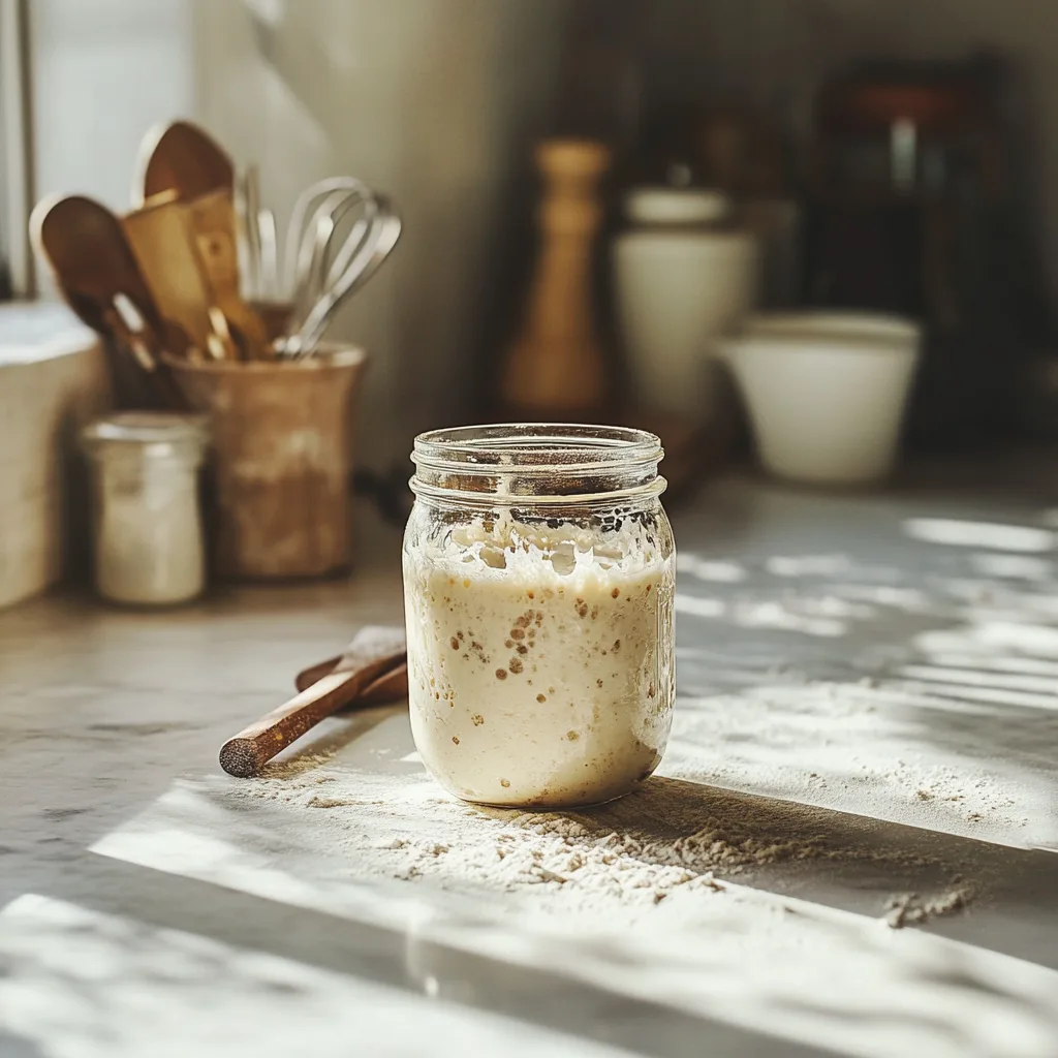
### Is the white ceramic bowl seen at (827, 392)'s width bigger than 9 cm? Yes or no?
yes

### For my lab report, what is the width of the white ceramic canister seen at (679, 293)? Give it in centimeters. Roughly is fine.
approx. 9 cm

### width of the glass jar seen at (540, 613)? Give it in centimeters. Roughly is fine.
approx. 10 cm

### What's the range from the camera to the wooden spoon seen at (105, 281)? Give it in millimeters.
approx. 1128 mm

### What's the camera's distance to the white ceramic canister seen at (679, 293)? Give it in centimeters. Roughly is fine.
approx. 150 cm

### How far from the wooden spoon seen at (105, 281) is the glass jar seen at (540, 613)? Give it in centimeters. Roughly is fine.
approx. 36 cm

